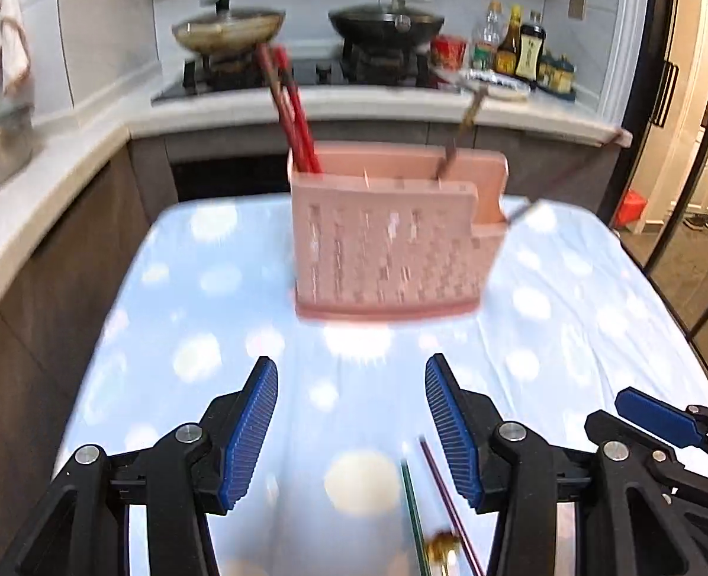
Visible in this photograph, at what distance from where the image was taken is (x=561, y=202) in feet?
3.038

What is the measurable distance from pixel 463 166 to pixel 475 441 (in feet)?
0.899

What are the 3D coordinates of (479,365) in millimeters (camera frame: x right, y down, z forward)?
(114, 71, 311)

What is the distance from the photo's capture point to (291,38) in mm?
1021

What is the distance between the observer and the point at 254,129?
0.700m

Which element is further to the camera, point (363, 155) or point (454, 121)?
point (454, 121)

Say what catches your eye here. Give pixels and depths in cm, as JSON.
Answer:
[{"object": "pink utensil holder", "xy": [390, 250], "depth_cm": 28.3}, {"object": "gold-tipped utensil", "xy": [444, 552], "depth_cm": 19.0}, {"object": "dark red chopstick", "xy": [447, 500], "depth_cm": 22.3}]

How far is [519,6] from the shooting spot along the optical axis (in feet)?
2.711

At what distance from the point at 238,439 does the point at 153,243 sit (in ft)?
1.316

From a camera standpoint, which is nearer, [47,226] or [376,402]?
[376,402]

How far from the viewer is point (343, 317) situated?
337 millimetres

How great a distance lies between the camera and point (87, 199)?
519 mm

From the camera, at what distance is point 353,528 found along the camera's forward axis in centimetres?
20.9

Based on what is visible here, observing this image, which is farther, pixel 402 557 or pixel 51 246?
pixel 51 246

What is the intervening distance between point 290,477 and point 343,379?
0.094 meters

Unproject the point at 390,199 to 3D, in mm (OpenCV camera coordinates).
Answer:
(26, -62, 249)

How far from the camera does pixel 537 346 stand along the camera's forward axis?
327 millimetres

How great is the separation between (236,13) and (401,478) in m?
1.038
